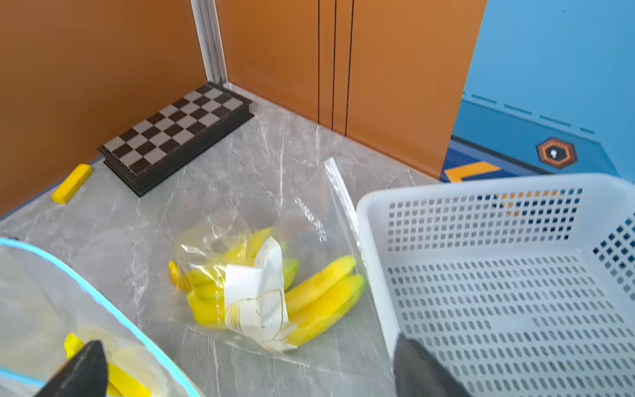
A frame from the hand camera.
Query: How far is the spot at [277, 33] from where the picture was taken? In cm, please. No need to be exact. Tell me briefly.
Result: The estimated depth of the spot at [277, 33] from the camera is 75 cm.
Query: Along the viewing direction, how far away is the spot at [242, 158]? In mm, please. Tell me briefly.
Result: The spot at [242, 158] lies at roughly 727 mm from the camera.
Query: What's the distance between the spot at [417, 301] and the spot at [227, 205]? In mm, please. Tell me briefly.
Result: The distance separating the spot at [417, 301] and the spot at [227, 205] is roughly 333 mm.
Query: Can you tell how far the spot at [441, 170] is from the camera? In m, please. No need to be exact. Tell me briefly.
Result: From the viewpoint of this photo, the spot at [441, 170] is 0.71 m away.
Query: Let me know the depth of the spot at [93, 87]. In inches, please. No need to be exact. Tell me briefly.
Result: In camera coordinates, the spot at [93, 87] has a depth of 28 in.
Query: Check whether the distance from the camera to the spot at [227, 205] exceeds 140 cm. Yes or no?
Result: No.
